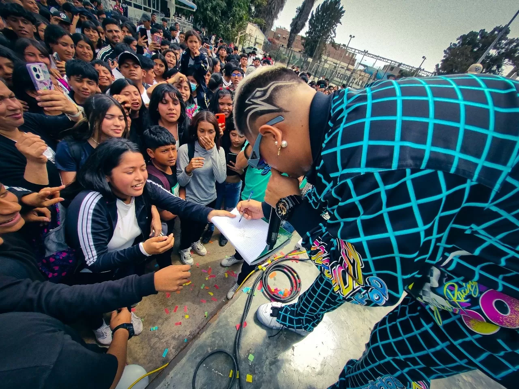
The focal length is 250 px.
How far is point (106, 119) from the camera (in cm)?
115.1
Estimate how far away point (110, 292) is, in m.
0.771
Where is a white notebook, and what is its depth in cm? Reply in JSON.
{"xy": [244, 235], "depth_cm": 104.0}
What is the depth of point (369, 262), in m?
0.562
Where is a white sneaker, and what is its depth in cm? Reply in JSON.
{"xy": [271, 316], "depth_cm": 108.0}
